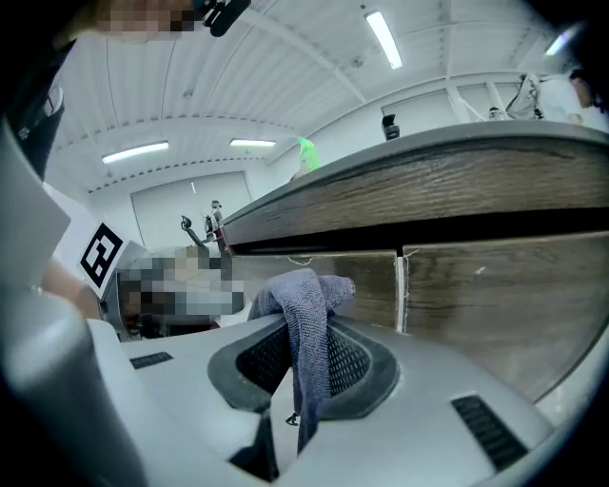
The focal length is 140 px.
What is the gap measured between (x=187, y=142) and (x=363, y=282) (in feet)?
13.09

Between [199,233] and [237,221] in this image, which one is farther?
[199,233]

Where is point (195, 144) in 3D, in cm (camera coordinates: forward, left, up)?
(239.8, 246.8, 224.6)

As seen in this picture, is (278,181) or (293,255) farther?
(278,181)

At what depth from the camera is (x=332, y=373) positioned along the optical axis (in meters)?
0.08

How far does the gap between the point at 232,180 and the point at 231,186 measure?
0.759 ft

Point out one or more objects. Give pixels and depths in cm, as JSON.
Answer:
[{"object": "cloth", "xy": [303, 291], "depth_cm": 9.5}]

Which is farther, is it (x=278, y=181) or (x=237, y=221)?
(x=278, y=181)

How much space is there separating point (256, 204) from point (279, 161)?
526.5cm

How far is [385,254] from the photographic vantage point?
0.13 metres

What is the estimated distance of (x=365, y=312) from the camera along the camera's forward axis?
0.17m

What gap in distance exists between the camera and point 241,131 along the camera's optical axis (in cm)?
261.1

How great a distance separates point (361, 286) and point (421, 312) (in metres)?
0.07

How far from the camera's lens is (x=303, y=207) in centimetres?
16.8

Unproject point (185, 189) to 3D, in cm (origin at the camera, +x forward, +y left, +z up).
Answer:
(319.2, 333.4, 150.1)

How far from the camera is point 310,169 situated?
48.3cm

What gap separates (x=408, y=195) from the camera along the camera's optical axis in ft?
0.32

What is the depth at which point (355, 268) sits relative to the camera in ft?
0.52
